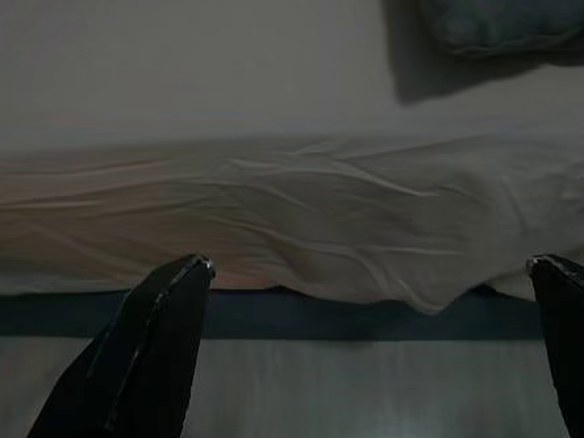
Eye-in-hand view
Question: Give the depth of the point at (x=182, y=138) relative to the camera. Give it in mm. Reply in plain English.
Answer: The point at (x=182, y=138) sits about 367 mm away.

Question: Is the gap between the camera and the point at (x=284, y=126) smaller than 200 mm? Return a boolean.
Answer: false

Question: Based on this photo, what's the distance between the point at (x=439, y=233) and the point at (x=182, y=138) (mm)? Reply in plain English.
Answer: Just about 203 mm.

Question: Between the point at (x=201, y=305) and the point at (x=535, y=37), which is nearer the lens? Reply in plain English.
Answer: The point at (x=201, y=305), by the look of it.

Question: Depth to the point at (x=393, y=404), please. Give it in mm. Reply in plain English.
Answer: 687 mm, roughly.

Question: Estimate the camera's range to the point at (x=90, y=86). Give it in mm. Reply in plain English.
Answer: Around 388 mm.

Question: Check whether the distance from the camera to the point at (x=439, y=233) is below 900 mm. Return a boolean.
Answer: true

